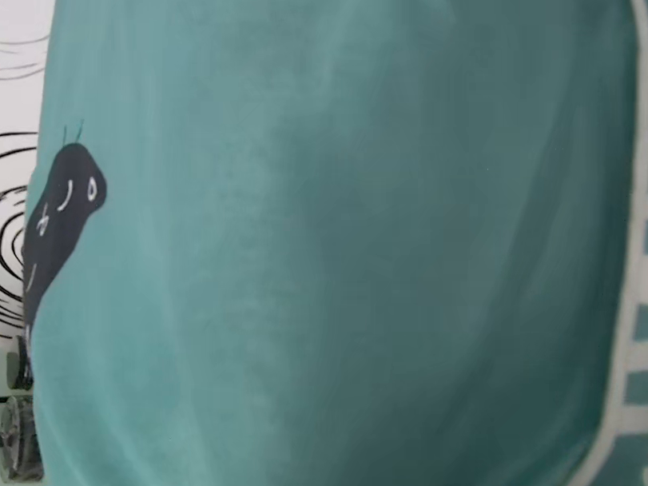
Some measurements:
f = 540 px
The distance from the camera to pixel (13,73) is 47.6 centimetres.
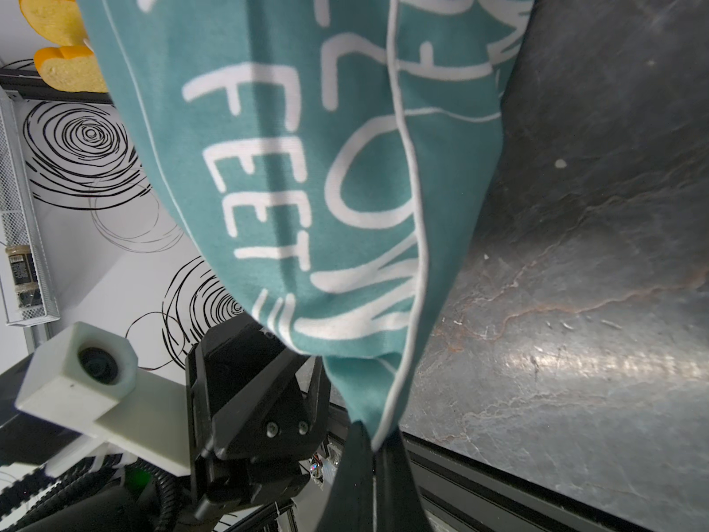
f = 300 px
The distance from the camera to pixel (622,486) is 12.5 centimetres.
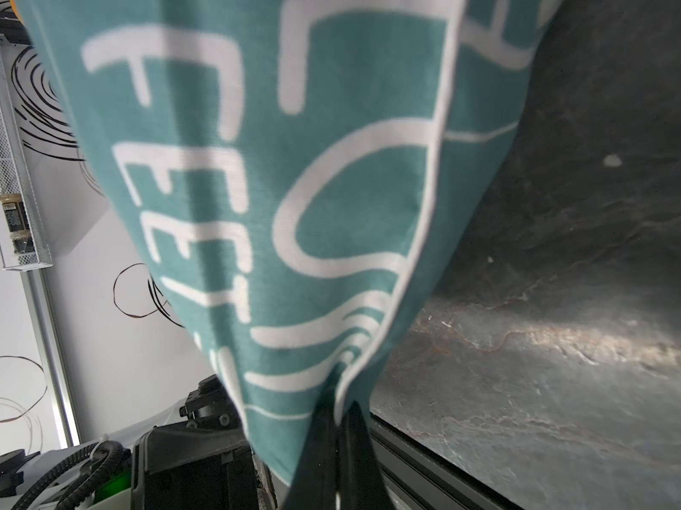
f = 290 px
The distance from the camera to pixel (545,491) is 13.7 centimetres.
